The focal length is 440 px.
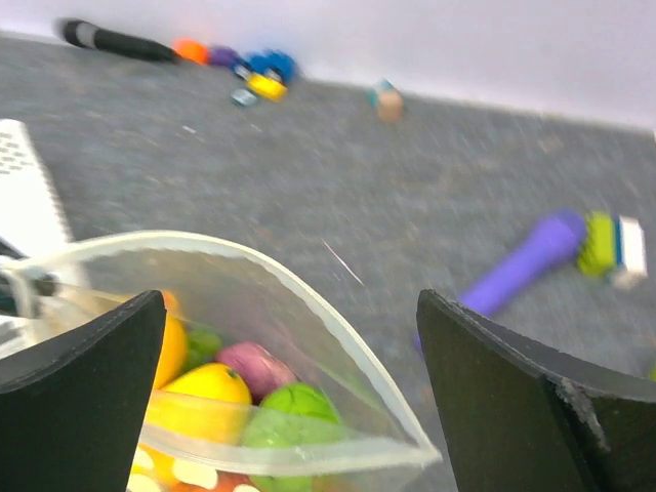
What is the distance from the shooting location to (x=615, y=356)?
1.492 ft

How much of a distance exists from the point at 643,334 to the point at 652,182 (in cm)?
22.1

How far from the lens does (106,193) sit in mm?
557

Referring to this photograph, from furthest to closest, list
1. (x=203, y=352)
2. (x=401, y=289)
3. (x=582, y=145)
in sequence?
(x=582, y=145) > (x=401, y=289) > (x=203, y=352)

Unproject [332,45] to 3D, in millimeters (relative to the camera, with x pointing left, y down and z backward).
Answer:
(-6, -302, -670)

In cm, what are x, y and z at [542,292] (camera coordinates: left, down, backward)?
(-22.9, 5.0, -49.2)

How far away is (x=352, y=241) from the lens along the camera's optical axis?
52.2 centimetres

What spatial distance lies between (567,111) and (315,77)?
1.214 feet

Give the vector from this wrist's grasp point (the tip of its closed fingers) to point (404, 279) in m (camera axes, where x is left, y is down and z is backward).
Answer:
(-0.096, 0.020, -0.347)

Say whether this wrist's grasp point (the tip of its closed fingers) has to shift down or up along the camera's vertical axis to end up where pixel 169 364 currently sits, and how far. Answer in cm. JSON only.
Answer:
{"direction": "down", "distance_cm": 6.3}

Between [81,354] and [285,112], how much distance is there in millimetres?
600

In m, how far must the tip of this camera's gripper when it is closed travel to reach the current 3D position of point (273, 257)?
0.364

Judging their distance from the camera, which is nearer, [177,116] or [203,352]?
[203,352]

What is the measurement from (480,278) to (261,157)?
31.5 centimetres

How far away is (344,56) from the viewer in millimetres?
682

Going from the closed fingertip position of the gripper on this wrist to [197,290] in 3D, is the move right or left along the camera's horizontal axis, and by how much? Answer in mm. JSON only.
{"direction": "left", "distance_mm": 65}

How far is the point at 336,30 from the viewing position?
25.57 inches

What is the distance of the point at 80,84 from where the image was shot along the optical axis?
26.76 inches

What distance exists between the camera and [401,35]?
2.081ft

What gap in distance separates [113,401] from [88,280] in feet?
0.485

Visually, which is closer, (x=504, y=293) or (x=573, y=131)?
(x=504, y=293)

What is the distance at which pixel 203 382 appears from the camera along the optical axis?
0.959ft

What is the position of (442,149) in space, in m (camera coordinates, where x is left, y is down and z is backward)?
(-0.152, -0.130, -0.607)

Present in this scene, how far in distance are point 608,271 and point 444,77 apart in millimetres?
353

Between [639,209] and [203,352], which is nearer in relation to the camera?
[203,352]

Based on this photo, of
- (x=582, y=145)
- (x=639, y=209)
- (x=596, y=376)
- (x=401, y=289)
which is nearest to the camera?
(x=596, y=376)

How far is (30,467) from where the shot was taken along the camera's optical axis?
0.070 m
